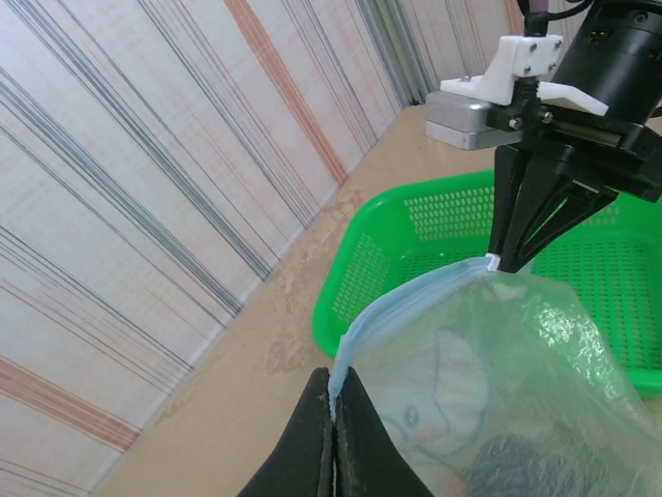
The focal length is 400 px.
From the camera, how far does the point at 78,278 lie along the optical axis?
0.559 meters

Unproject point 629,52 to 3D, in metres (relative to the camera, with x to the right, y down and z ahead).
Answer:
(0.157, -0.100, 0.207)

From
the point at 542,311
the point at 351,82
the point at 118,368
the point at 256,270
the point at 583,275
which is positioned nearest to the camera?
the point at 542,311

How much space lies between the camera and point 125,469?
1.922ft

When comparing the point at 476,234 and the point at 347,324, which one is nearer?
the point at 347,324

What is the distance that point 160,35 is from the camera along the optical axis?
0.584 m

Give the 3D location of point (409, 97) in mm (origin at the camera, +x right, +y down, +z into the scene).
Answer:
(196, -353, 959)

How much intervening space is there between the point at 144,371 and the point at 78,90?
1.387 feet

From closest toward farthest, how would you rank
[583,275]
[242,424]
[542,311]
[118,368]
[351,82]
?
1. [542,311]
2. [583,275]
3. [242,424]
4. [118,368]
5. [351,82]

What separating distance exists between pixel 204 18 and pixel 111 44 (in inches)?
5.96

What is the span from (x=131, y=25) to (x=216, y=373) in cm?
52.2

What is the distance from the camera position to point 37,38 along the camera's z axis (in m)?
0.492

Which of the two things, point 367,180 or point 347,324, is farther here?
point 367,180

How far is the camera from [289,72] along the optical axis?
739 mm

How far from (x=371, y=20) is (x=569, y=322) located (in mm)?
807

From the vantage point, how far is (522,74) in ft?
0.572

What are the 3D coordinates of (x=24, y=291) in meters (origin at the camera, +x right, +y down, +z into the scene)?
(-0.394, 0.059, 0.519)

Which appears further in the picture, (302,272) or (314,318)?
(302,272)

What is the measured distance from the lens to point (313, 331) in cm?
45.6

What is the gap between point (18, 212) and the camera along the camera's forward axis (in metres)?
0.504

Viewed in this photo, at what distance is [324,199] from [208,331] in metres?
0.346

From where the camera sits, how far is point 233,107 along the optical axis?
2.221 ft

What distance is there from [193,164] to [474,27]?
58.9cm
